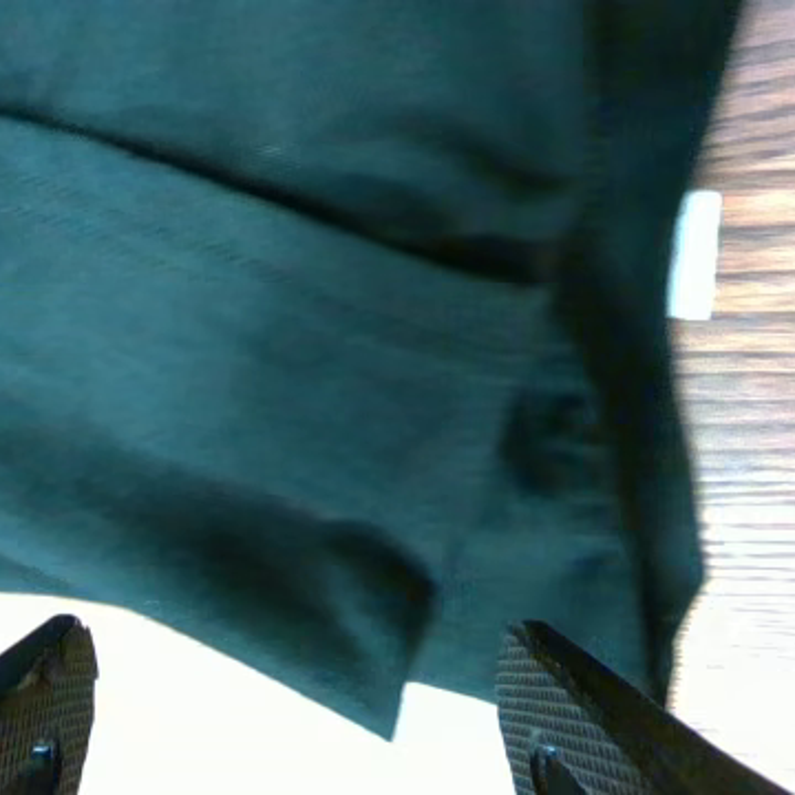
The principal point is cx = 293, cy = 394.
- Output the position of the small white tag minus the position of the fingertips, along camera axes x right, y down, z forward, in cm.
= (7.8, -6.9, 4.1)
